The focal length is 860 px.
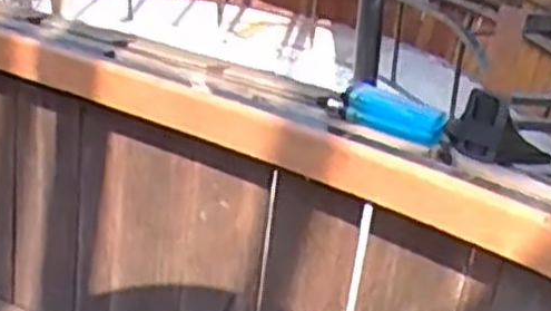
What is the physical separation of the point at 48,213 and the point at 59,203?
0.02m

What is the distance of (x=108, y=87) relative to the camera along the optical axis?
0.65 metres

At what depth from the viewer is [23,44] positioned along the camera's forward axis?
0.69 m

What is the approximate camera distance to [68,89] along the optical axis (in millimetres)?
708

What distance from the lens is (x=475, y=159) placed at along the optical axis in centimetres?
56.3

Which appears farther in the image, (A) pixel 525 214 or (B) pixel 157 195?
(B) pixel 157 195

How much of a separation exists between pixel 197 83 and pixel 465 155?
0.692 feet

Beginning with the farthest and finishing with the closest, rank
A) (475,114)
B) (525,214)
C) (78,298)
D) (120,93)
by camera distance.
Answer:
(78,298) → (120,93) → (475,114) → (525,214)

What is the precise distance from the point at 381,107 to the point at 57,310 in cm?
42.6

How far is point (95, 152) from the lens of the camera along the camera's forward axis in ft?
2.53

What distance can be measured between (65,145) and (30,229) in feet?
0.40

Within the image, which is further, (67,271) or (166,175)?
(67,271)

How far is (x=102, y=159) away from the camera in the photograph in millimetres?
771

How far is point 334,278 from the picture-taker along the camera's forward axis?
0.66 metres

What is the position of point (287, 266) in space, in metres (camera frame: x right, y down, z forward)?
(0.010, 0.088, 0.678)

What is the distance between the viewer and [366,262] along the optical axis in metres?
0.64

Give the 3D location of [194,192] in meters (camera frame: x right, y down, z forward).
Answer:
(-0.068, 0.031, 0.713)

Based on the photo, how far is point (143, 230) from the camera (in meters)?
0.75

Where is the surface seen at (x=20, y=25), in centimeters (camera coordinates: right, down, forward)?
(-22.6, -11.6, 75.4)

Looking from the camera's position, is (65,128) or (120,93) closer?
(120,93)

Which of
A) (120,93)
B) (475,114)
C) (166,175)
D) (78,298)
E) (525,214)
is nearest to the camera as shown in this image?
(525,214)

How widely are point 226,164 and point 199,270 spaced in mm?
121

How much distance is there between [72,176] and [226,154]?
0.22 meters
